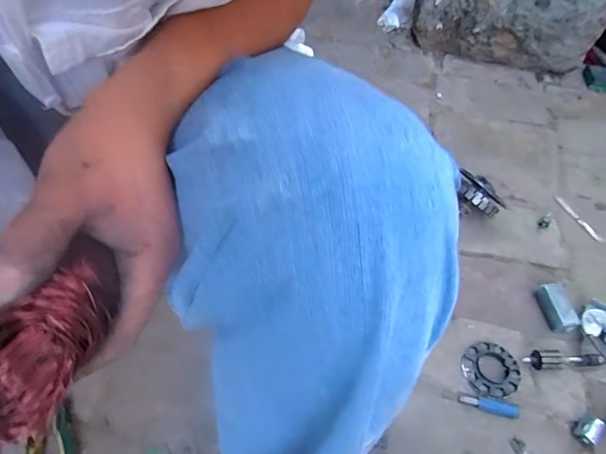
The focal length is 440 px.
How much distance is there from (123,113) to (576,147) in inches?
36.40

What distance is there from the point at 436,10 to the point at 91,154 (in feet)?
3.226

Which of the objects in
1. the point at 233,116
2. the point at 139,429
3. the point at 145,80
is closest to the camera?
the point at 233,116

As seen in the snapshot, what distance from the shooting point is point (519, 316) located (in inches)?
25.46

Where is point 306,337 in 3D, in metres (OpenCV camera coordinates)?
(0.002, 0.045, 0.179)

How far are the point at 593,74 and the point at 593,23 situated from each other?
0.485 feet

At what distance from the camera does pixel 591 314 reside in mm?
622

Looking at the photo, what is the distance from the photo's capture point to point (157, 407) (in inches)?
22.06

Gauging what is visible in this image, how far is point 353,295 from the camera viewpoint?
0.535 feet

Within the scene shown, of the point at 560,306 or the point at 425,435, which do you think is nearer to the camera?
the point at 425,435

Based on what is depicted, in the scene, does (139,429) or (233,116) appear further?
(139,429)

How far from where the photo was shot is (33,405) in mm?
158

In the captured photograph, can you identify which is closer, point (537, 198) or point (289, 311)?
point (289, 311)

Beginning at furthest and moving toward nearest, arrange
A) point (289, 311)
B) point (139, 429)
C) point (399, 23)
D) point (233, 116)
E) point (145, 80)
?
point (399, 23) > point (139, 429) > point (145, 80) > point (233, 116) > point (289, 311)

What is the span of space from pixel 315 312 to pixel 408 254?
0.042 metres

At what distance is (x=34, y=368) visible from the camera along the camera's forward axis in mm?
159

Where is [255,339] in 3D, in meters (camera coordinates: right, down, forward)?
(-0.021, 0.050, 0.195)

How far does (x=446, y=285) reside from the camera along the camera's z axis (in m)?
0.184

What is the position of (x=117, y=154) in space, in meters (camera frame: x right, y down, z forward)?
(-0.087, -0.034, 0.205)

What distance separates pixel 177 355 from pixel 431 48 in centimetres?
90.4

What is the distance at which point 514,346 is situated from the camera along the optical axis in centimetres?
61.2

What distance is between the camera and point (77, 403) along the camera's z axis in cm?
56.3

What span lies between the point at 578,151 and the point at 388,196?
34.60 inches
